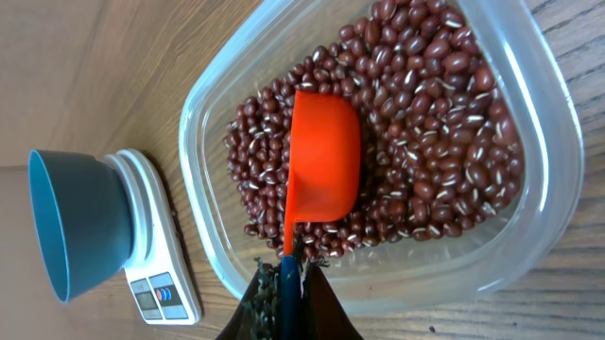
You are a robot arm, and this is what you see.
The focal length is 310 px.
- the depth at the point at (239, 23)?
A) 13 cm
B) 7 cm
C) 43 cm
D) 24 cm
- D
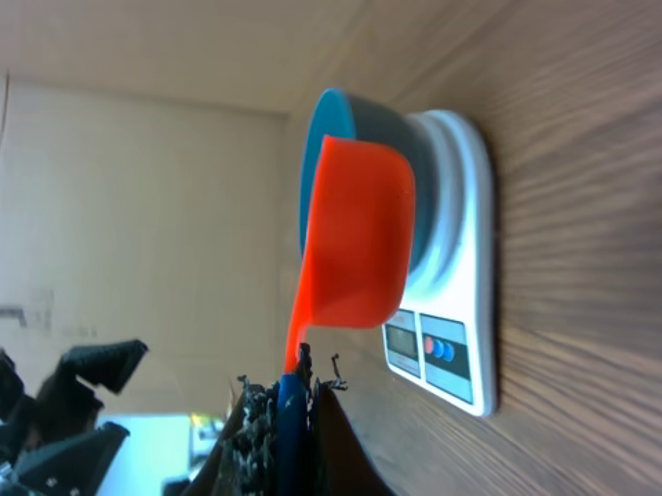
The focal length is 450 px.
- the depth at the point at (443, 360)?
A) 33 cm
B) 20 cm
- A
